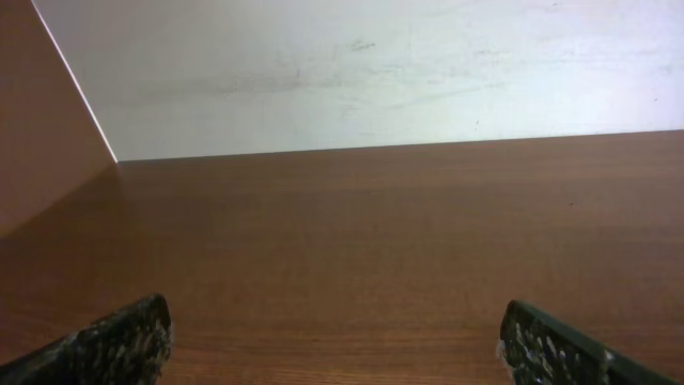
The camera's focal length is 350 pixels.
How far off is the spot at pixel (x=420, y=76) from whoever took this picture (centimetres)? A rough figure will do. Looks like 56 cm.
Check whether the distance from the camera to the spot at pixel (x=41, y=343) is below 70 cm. yes
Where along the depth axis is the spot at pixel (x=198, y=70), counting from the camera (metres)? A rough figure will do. Maybe 0.59 m.
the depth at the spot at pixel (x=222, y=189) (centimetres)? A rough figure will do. Close to 54 cm.
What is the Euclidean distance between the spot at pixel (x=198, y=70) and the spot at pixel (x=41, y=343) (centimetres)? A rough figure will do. They're about 44 cm apart.
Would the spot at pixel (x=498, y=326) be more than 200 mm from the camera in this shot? yes
